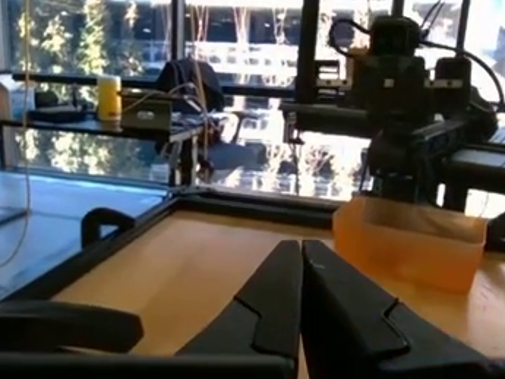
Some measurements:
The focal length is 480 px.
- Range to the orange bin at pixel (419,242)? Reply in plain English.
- The distance from the camera to the orange bin at pixel (419,242) comes out to 0.578 m.
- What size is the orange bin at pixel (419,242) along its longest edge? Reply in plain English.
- The estimated length of the orange bin at pixel (419,242) is 0.178 m.
